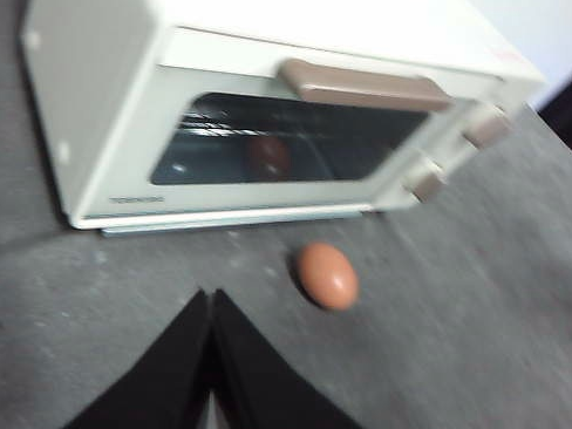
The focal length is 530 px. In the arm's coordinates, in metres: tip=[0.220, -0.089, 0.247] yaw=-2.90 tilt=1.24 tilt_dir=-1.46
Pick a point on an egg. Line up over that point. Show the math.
Egg: pixel (329, 277)
Where the gripper would land: below the picture
Error right in the picture ≈ 0.184 m
Error up in the picture ≈ 0.207 m
Picture right, in the arm's axes = (cos(yaw), sin(yaw)) = (cos(-2.90), sin(-2.90)) = (-0.971, -0.239)
Picture up, in the arm's axes = (-sin(yaw), cos(yaw)) = (0.239, -0.971)
Move = error right × picture right + error up × picture up = 0.184 × (-0.971, -0.239) + 0.207 × (0.239, -0.971) = (-0.129, -0.245) m
Target = tip + move = (0.220, -0.089) + (-0.129, -0.245) = (0.091, -0.334) m
Distance to move = √((-0.129)² + (-0.245)²) = 0.277 m
Already lined up (within 0.02 m)? 0.277 ≥ 0.02, so no
